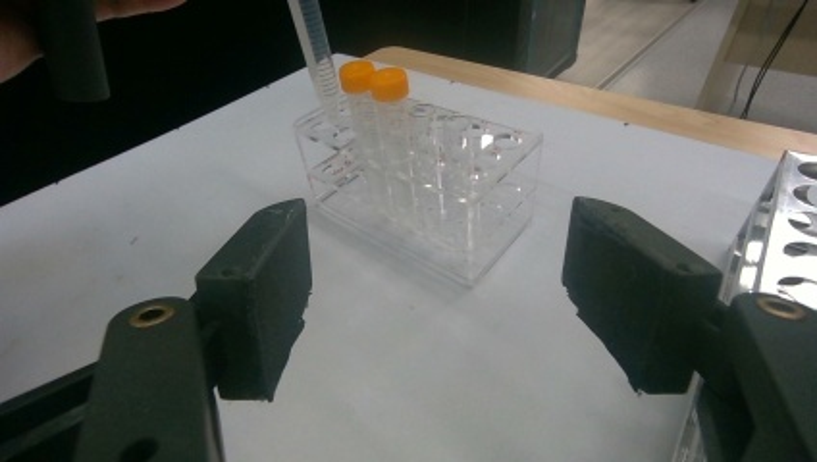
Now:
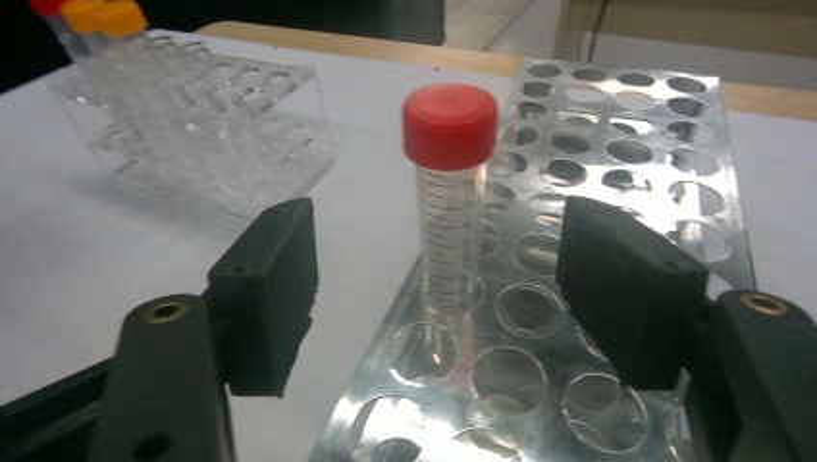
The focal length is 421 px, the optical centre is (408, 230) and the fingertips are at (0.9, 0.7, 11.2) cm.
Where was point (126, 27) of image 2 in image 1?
[395, 94]
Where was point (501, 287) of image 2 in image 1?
out of view
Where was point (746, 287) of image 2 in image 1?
out of view
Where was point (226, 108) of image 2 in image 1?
[466, 174]
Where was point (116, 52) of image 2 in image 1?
[374, 112]
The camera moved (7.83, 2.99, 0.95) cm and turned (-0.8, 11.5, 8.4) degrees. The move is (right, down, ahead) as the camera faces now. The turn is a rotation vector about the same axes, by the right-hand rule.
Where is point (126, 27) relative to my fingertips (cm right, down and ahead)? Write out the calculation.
Same point in image 1: (395, 94)
Lens distortion: small
Corrected for the turn = (395, 94) rotated by (0.8, -11.5, -8.4) degrees = (288, 93)
Disparity in x = 288 - 126 = 162 px
Pixels from centre = 288 - 408 = -120 px
Depth = (focal length × move right - pixels from centre × move ahead) / disparity = (421 × 7.83 - (-120) × 0.95) / 162 = (3296.43 - (-114)) / 162 = 3410.43 / 162 = 21.1 cm
Right of the camera ≈ -14.3 cm
Down from the camera ≈ -10.3 cm
Offset = (right, down, depth) - fingertips = (-14.3, -10.3, 21.1) - (0.9, 0.7, 11.2) = (-15.2, -11.0, 9.9) cm
Is that point where the fingertips would close? no
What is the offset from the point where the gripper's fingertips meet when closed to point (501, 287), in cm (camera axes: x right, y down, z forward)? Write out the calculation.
Same point in image 1: out of view, so can't triangulate
Depth by eye ≈ 13.0 cm
Right of the camera = (x - centre x) × depth / focal length = (501 - 408) × 13.0 / 421 = 2.9 cm
Down from the camera = (y - centre y) × depth / focal length = (287 - 230) × 13.0 / 421 = 1.8 cm
Offset = (right, down, depth) - fingertips = (2.9, 1.8, 13.0) - (0.9, 0.7, 11.2) = (2.0, 1.1, 1.8) cm
Is that point where the fingertips would close? maybe
